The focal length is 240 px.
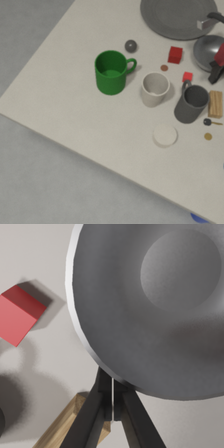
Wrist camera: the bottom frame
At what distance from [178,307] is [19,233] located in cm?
10.8

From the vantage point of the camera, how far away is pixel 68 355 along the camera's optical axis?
6.93 inches

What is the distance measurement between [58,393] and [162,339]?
0.093m

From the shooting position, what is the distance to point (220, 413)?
0.203 metres

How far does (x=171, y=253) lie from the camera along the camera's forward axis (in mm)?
143

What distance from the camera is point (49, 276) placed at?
0.152m

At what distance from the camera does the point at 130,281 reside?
0.149 meters

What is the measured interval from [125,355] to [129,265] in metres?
0.055

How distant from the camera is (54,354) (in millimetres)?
175

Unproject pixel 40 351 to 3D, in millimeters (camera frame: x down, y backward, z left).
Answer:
(11, -174, 52)

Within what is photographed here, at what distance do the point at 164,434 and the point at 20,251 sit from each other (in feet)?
0.607

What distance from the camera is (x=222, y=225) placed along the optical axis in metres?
0.136

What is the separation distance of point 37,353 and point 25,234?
7.9cm

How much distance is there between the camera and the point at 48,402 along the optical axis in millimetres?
194

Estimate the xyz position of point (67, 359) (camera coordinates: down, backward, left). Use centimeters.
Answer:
(1.7, -17.7, 3.3)

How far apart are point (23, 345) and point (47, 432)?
78 millimetres

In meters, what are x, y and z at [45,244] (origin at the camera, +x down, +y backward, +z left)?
(-0.055, -0.144, 0.040)

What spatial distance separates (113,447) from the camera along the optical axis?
21.7 centimetres
